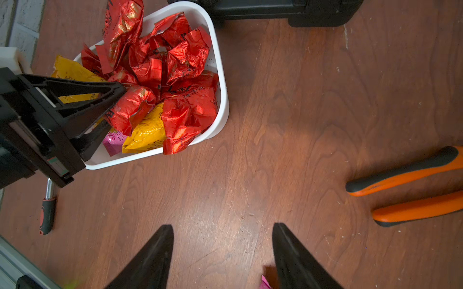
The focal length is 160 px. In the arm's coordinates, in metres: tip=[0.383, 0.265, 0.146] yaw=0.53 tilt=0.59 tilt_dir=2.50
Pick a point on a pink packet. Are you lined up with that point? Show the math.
Pink packet: at (112, 142)
Going straight down, the gripper lands at: (250, 188)
Gap right in the picture ≈ -0.213 m
Gap up in the picture ≈ 0.061 m
Picture right, in the arm's axes = (cos(yaw), sin(yaw)) = (cos(0.53), sin(0.53)) = (0.863, 0.506)
Picture up, in the arm's axes = (-sin(yaw), cos(yaw)) = (-0.506, 0.863)
Move = gap right × picture right + gap up × picture up = -0.213 × (0.863, 0.506) + 0.061 × (-0.506, 0.863) = (-0.215, -0.055) m
Target = tip + move = (0.383, 0.265) + (-0.215, -0.055) = (0.168, 0.210) m
Length of the move = √((-0.215)² + (-0.055)²) = 0.222 m
Lined up (within 0.02 m)? 0.222 ≥ 0.02, so no
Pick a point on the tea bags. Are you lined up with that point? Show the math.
Tea bags: at (175, 75)
Going straight down, the gripper lands at: (250, 188)
Gap right in the picture ≈ -0.085 m
Gap up in the picture ≈ 0.136 m
Picture right, in the arm's axes = (cos(yaw), sin(yaw)) = (cos(0.53), sin(0.53)) = (0.863, 0.506)
Picture up, in the arm's axes = (-sin(yaw), cos(yaw)) = (-0.506, 0.863)
Move = gap right × picture right + gap up × picture up = -0.085 × (0.863, 0.506) + 0.136 × (-0.506, 0.863) = (-0.142, 0.074) m
Target = tip + move = (0.383, 0.265) + (-0.142, 0.074) = (0.241, 0.339) m
Length of the move = √((-0.142)² + 0.074²) = 0.160 m
Lined up (within 0.02 m)? 0.160 ≥ 0.02, so no
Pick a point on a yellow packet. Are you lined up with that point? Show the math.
Yellow packet: at (72, 71)
Going straight down, the gripper lands at: (250, 188)
Gap right in the picture ≈ -0.212 m
Gap up in the picture ≈ 0.141 m
Picture right, in the arm's axes = (cos(yaw), sin(yaw)) = (cos(0.53), sin(0.53)) = (0.863, 0.506)
Picture up, in the arm's axes = (-sin(yaw), cos(yaw)) = (-0.506, 0.863)
Move = gap right × picture right + gap up × picture up = -0.212 × (0.863, 0.506) + 0.141 × (-0.506, 0.863) = (-0.254, 0.014) m
Target = tip + move = (0.383, 0.265) + (-0.254, 0.014) = (0.129, 0.279) m
Length of the move = √((-0.254)² + 0.014²) = 0.254 m
Lined up (within 0.02 m)? 0.254 ≥ 0.02, so no
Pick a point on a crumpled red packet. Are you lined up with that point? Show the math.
Crumpled red packet: at (130, 107)
Going straight down, the gripper lands at: (250, 188)
Gap right in the picture ≈ -0.124 m
Gap up in the picture ≈ 0.093 m
Picture right, in the arm's axes = (cos(yaw), sin(yaw)) = (cos(0.53), sin(0.53)) = (0.863, 0.506)
Picture up, in the arm's axes = (-sin(yaw), cos(yaw)) = (-0.506, 0.863)
Move = gap right × picture right + gap up × picture up = -0.124 × (0.863, 0.506) + 0.093 × (-0.506, 0.863) = (-0.154, 0.018) m
Target = tip + move = (0.383, 0.265) + (-0.154, 0.018) = (0.229, 0.283) m
Length of the move = √((-0.154)² + 0.018²) = 0.155 m
Lined up (within 0.02 m)? 0.155 ≥ 0.02, so no
